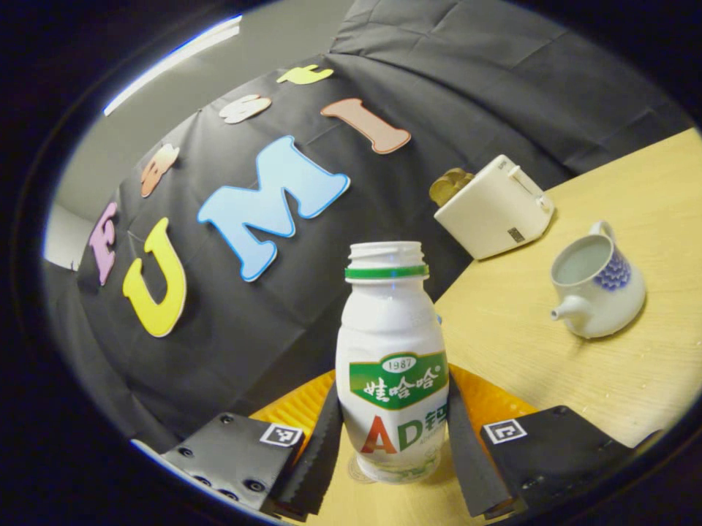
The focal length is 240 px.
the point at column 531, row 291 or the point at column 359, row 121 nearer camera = point at column 531, row 291
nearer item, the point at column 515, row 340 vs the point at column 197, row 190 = point at column 515, row 340
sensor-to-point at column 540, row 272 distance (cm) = 25
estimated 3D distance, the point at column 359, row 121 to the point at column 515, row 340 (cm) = 72
